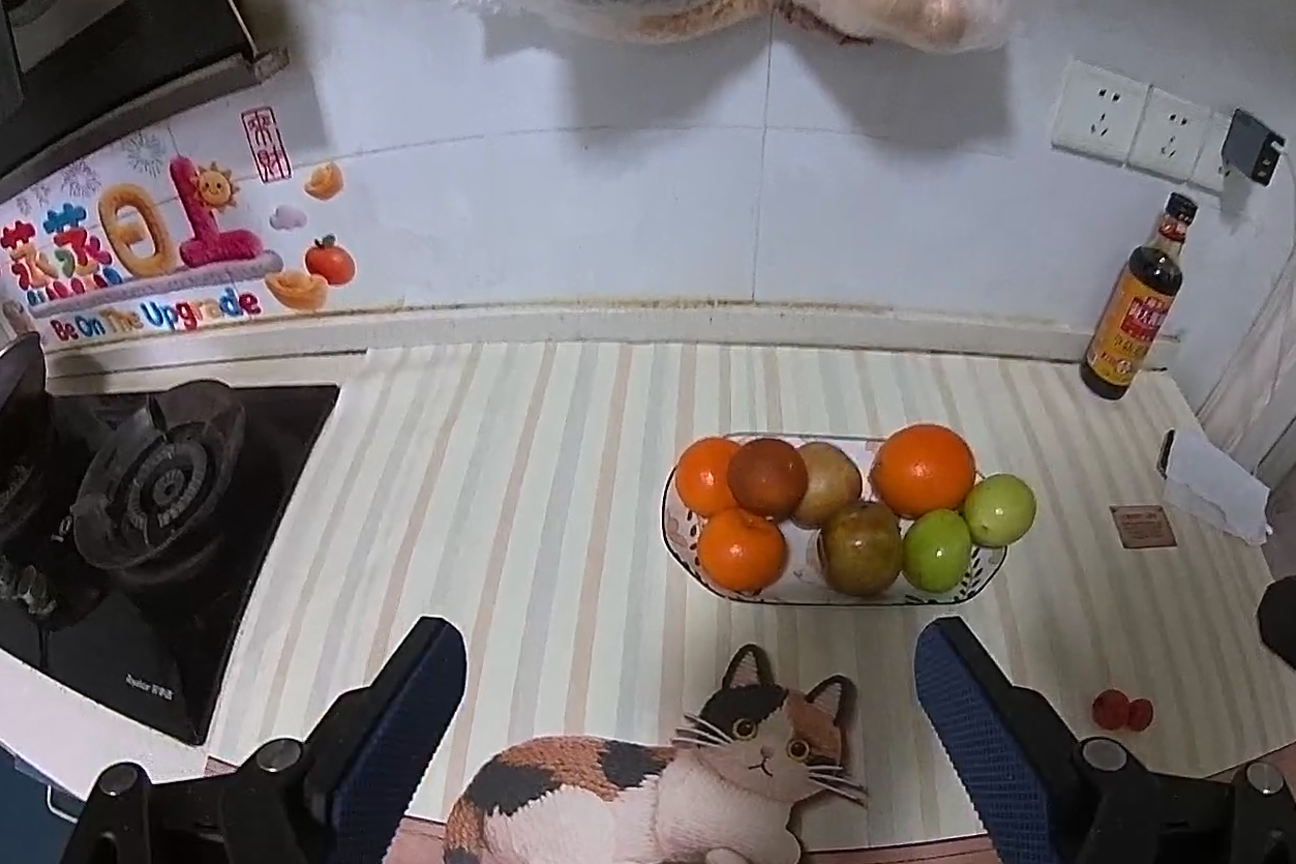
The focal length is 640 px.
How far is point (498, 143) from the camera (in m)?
0.48
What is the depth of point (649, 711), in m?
0.40
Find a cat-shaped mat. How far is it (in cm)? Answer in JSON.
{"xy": [673, 779], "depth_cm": 37.0}
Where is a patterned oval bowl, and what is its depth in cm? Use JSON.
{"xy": [982, 569], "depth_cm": 44.3}
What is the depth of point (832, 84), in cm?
44.0
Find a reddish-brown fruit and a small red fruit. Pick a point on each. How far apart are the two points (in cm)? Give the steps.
Reddish-brown fruit: at (766, 476), depth ~ 41.8 cm
Small red fruit: at (1123, 709), depth ~ 35.8 cm
Gap in the image plane ~ 32.2 cm
Depth gap = 41.8 - 35.8 = 6.0 cm
Straight-line distance = sqrt(gap in the image plane**2 + depth gap**2) = sqrt(32.2**2 + 6.0**2) = 32.8 cm
